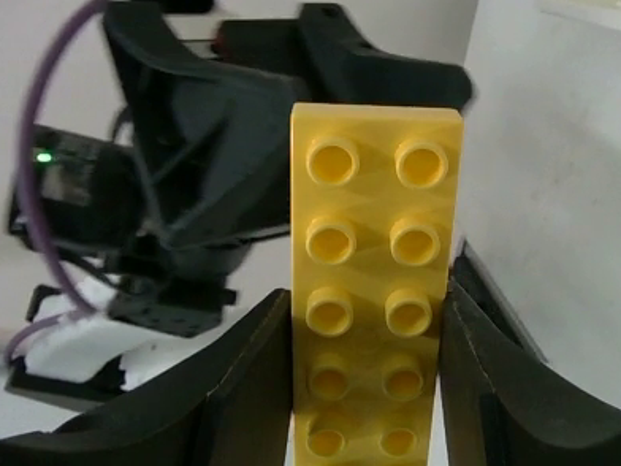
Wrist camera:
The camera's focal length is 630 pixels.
**Question:** Let me know the depth of the spot at [354, 45].
**Answer:** 263 mm

**Question:** What distance separates the spot at [358, 393] from the spot at [354, 45]?
**Answer:** 169 mm

**Question:** Can you tell how far the spot at [143, 409] is from the camera?
**Answer:** 82 mm

**Question:** distance camera the spot at [91, 145]
**Answer:** 314 mm

**Question:** I want to know how far the spot at [358, 393] is from the camera.
**Answer:** 139 mm

**Question:** Estimate the distance between the camera and the spot at [67, 5].
**Answer:** 658 mm

